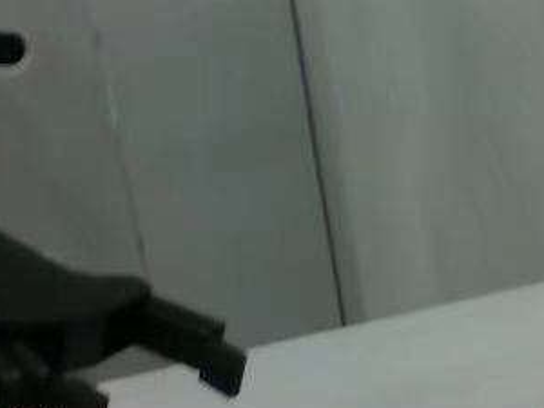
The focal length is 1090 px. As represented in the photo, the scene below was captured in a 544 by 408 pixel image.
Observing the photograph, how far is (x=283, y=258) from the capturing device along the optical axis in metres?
1.871

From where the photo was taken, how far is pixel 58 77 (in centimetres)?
177.6

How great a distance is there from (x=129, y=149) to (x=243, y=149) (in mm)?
186

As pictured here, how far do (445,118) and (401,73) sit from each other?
127mm

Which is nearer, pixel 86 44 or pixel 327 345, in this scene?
pixel 327 345

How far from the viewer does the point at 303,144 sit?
6.036ft

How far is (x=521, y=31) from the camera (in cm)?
112.5

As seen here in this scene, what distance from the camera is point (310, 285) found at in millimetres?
1883

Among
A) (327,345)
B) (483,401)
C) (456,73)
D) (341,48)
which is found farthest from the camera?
(341,48)

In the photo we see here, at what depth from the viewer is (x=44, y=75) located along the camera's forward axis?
5.817 ft

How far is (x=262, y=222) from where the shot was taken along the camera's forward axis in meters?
1.857

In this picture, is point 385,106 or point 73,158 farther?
point 73,158

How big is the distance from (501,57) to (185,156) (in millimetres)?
763

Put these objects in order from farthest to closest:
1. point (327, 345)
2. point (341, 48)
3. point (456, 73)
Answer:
1. point (341, 48)
2. point (456, 73)
3. point (327, 345)

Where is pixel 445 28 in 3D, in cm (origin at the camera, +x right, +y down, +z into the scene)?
(20.4, -20.8, 128.4)

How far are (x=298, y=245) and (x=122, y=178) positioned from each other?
0.314 m

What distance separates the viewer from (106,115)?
1.798 meters

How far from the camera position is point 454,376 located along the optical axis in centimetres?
72.0

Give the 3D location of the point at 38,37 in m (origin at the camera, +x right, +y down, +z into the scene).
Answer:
(-0.365, -0.263, 1.761)

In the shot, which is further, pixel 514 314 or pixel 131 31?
pixel 131 31

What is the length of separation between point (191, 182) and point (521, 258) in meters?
0.755

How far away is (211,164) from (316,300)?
0.298 metres

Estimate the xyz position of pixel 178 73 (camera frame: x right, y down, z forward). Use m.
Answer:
(-0.151, -0.212, 1.798)
